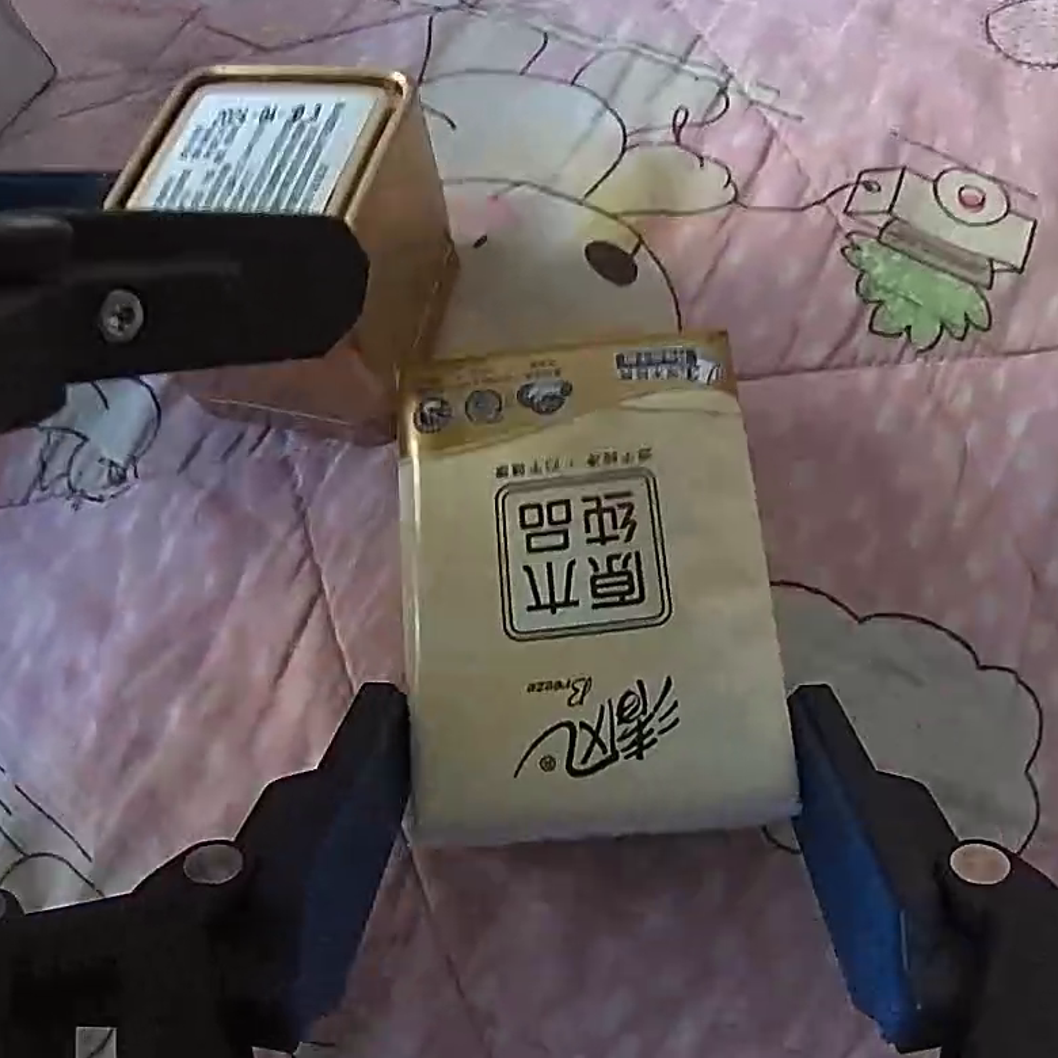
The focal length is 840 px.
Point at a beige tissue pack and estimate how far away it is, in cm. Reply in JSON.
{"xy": [583, 573], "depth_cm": 11.1}
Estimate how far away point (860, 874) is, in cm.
8.0
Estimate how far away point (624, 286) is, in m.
0.159
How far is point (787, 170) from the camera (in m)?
0.169
